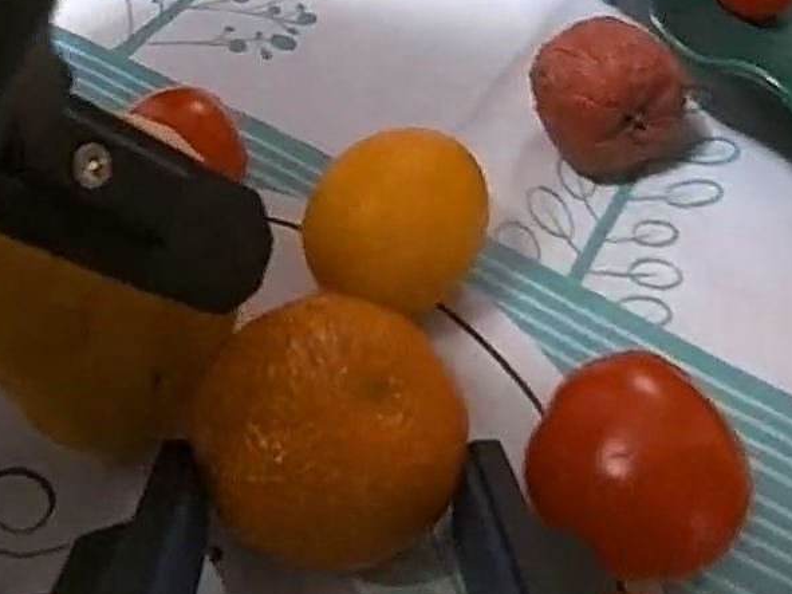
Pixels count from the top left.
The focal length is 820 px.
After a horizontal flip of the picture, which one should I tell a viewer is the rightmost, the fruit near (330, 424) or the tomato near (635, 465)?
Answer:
the fruit
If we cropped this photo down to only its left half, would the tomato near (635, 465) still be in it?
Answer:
no
